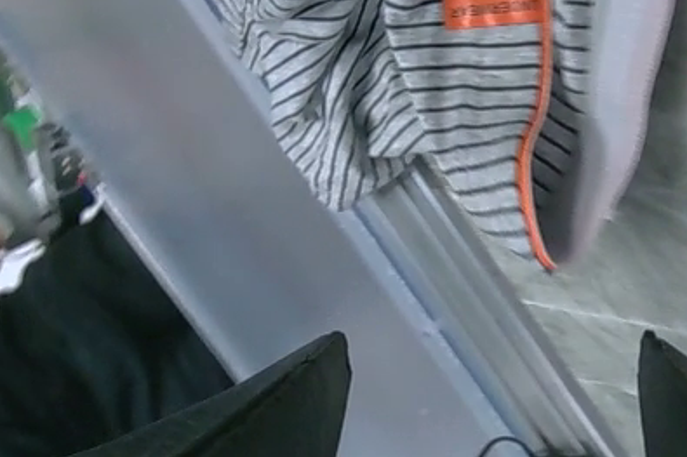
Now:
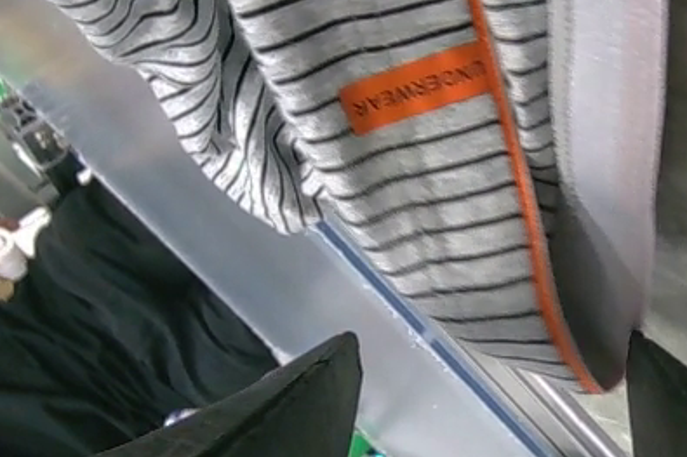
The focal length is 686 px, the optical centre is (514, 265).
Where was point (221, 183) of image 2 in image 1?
[294, 154]
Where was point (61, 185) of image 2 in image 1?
[65, 218]
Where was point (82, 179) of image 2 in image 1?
[85, 217]
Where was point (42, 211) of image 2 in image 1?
[37, 242]
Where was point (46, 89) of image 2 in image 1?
[94, 112]
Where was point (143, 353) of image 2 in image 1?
[111, 393]
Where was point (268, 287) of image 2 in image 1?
[273, 305]
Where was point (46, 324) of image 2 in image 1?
[15, 355]
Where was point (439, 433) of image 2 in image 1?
[418, 452]
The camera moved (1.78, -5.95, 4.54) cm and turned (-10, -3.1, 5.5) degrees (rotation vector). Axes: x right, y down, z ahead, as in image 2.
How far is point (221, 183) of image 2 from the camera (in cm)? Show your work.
Match in image 1: (294, 154)
Lens distortion: small
With the camera's turn undone = (294, 154) rotated by (10, 3.1, -5.5) degrees = (310, 50)
Parallax in y = 50 - 183 = -133 px
Pixels from centre = 50 - 265 = -215 px
Depth = (focal length × move down - pixels from centre × move ahead) / parallax = (686 × (-5.95) - (-215) × 4.54) / (-133) = (-4081.7 - (-976.1)) / (-133) = -3105.6 / (-133) = 23.4 cm
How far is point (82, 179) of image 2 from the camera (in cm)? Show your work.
Match in image 1: (85, 217)
Lens distortion: small
With the camera's turn undone = (85, 217) rotated by (10, 3.1, -5.5) degrees = (118, 137)
Parallax in y = 137 - 179 = -42 px
Pixels from centre = 137 - 265 = -128 px
Depth = (focal length × move down - pixels from centre × move ahead) / parallax = (686 × (-5.95) - (-128) × 4.54) / (-42) = (-4081.7 - (-581.12)) / (-42) = -3500.58 / (-42) = 83.3 cm
